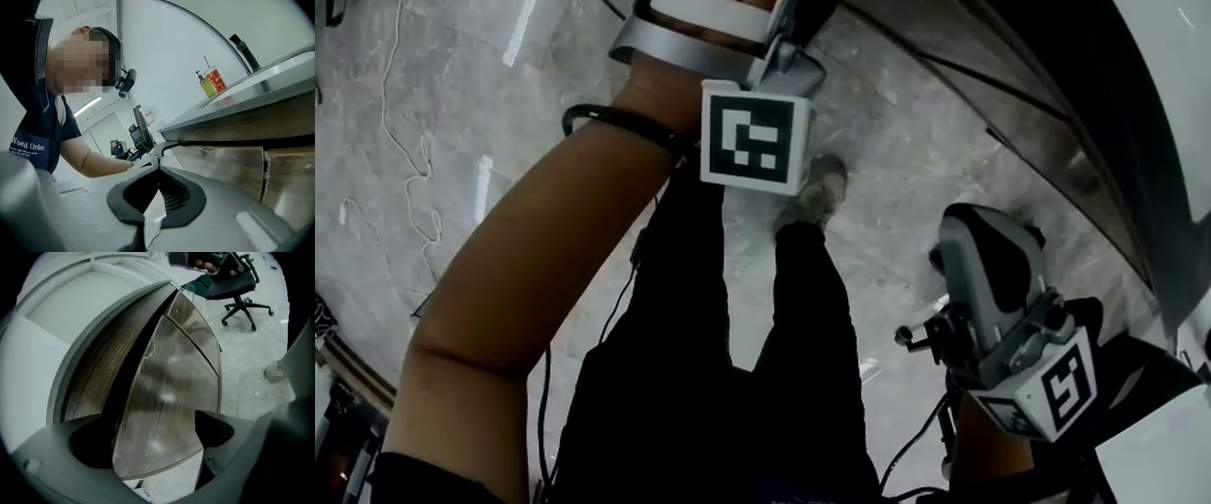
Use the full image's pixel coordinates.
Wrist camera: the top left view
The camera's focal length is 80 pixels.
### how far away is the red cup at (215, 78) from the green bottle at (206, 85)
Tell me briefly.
Around 85 mm, point to point.

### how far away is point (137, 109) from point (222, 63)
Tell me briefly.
Around 2644 mm, point to point.

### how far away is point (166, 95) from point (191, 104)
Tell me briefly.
Around 450 mm, point to point.

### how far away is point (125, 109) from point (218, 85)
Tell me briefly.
Around 4047 mm, point to point.

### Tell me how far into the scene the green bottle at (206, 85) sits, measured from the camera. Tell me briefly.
Looks like 423 mm.

